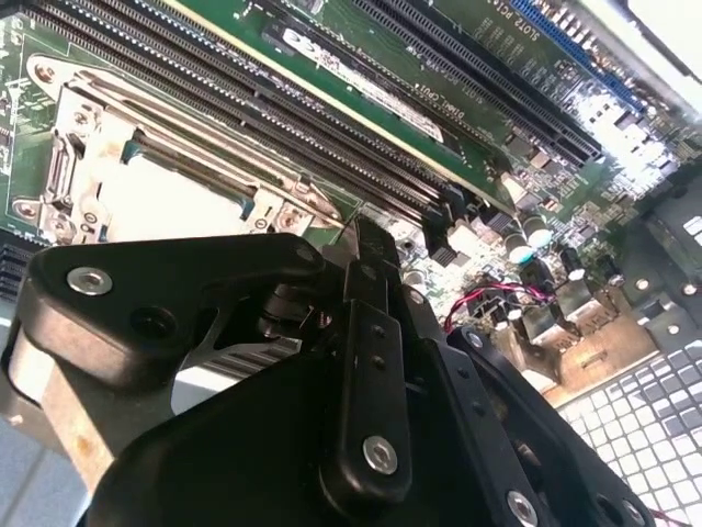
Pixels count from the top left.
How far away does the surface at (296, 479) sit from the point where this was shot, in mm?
61 millimeters

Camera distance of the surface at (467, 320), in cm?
19.3 centimeters

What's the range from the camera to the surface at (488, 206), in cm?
13.6 centimeters

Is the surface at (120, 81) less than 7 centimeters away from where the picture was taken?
nope

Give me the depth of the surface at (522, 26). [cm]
11.5 centimeters

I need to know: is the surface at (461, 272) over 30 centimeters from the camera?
nope

